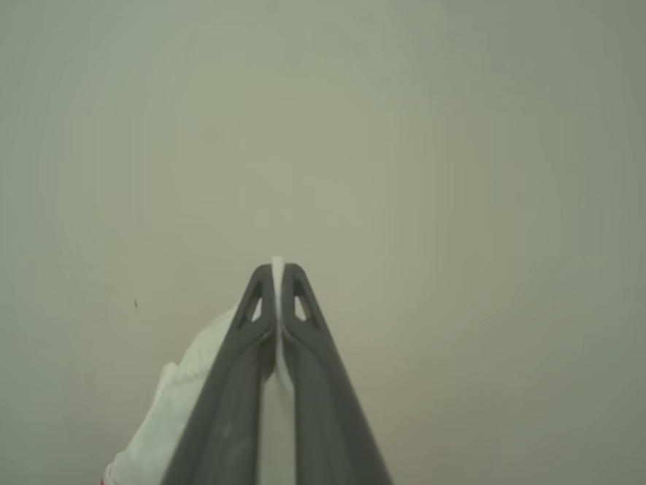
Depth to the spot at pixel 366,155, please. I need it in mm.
The spot at pixel 366,155 sits about 284mm away.
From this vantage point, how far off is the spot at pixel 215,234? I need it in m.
The camera is 0.306m from the spot at pixel 215,234.
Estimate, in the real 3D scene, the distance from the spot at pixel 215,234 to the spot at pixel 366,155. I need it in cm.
They're about 14.2cm apart.
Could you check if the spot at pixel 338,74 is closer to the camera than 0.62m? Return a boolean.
true
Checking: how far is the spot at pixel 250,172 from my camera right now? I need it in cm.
29.7cm.
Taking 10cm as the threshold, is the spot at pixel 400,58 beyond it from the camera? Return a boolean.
true
